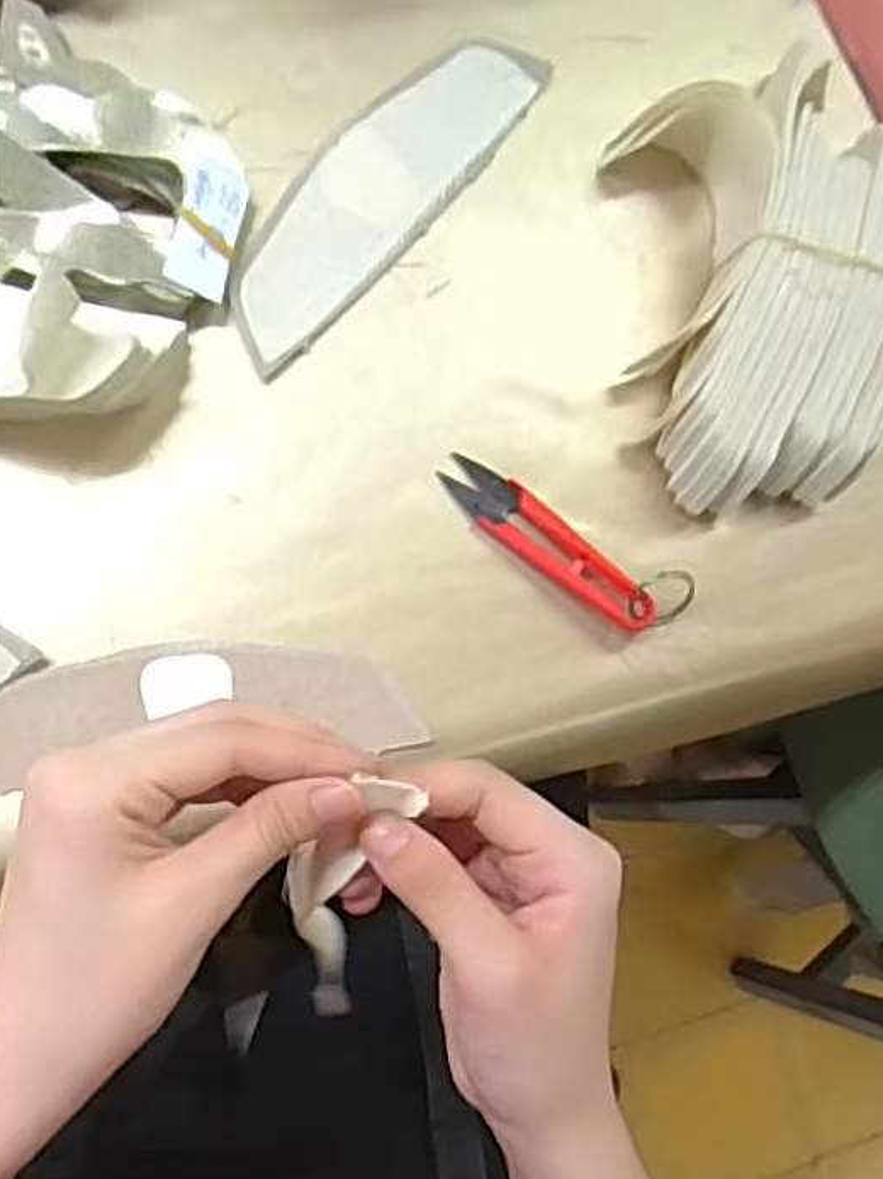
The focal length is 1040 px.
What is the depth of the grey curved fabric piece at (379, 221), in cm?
42.6
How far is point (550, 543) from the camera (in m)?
0.418
